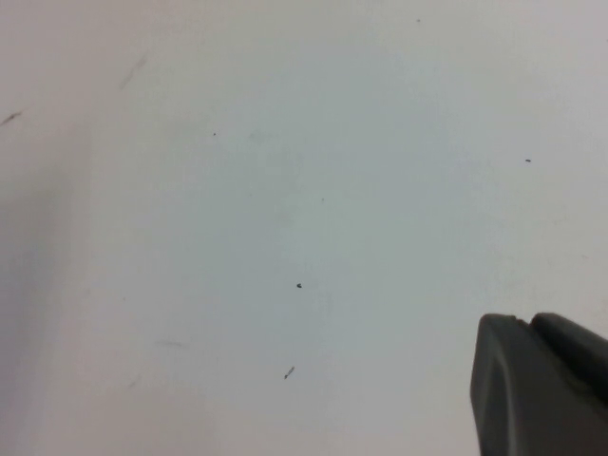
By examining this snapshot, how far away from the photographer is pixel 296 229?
342 millimetres

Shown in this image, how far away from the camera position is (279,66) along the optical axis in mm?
443

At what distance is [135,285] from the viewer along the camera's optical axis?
33.1cm

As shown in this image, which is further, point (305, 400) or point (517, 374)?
point (305, 400)

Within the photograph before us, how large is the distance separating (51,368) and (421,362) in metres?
0.19

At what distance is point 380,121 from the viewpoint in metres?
0.40

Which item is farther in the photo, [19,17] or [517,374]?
[19,17]

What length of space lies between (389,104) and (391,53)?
0.06 metres

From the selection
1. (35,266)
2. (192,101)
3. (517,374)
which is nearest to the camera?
(517,374)

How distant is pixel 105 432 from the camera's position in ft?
0.91

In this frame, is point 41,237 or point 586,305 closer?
point 586,305

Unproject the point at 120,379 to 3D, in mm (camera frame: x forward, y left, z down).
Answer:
(294, 94, 74)

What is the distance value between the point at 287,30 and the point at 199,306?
26.3 cm

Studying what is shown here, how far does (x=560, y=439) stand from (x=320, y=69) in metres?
0.39

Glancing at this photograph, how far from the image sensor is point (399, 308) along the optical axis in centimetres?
29.9

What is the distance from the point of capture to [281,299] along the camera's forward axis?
312mm

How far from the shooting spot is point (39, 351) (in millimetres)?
313

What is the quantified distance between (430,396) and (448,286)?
6.3cm

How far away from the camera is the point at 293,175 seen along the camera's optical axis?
370 mm

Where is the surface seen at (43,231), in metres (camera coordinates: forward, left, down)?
(0.372, 0.168, -0.001)

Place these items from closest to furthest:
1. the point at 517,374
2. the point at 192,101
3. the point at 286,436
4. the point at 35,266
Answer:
the point at 517,374, the point at 286,436, the point at 35,266, the point at 192,101

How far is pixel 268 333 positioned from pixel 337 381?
0.149 feet

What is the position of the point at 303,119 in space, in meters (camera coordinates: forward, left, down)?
(0.404, 0.002, -0.080)
